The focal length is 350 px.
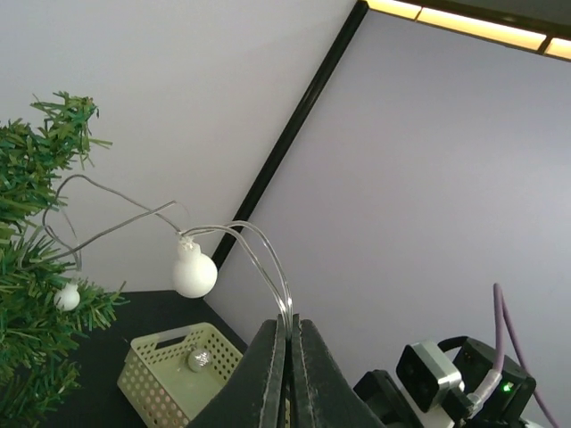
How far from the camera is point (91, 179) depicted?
66.0 centimetres

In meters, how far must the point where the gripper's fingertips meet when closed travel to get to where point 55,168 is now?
0.18

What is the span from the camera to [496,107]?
749 millimetres

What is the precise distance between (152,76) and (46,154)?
0.51 metres

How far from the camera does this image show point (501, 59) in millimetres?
757

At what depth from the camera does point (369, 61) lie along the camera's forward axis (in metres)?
0.92

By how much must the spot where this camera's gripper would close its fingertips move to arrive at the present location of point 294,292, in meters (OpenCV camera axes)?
(0.021, 0.172, 0.839)

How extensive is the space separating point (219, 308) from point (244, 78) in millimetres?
654

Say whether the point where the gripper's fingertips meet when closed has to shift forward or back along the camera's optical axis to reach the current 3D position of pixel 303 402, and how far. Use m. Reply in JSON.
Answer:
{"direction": "back", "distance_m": 0.041}

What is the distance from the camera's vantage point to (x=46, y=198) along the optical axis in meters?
0.21

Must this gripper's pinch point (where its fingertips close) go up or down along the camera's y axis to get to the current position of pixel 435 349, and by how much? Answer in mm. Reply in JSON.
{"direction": "down", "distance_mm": 76}

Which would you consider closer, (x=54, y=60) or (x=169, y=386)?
(x=54, y=60)

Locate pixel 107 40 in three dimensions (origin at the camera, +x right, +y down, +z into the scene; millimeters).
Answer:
(-289, -283, 557)

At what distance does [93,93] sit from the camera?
583 millimetres

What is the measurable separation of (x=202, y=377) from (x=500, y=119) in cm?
83.0

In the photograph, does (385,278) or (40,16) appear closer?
(40,16)

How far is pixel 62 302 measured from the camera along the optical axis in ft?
0.76

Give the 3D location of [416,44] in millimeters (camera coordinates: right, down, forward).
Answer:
(321, -427, 859)

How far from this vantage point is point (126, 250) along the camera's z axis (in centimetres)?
80.8

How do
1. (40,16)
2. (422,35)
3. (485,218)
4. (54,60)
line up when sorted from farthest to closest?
1. (422,35)
2. (485,218)
3. (54,60)
4. (40,16)

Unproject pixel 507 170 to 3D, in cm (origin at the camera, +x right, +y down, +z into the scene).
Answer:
(46.0, -9.5, 72.4)

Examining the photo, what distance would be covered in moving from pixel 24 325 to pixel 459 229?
2.505 ft

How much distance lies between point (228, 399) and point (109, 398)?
0.63 m

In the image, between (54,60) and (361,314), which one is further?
(361,314)

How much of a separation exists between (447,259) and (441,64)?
459 mm

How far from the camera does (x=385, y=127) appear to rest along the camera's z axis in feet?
2.86

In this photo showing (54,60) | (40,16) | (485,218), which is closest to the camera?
(40,16)
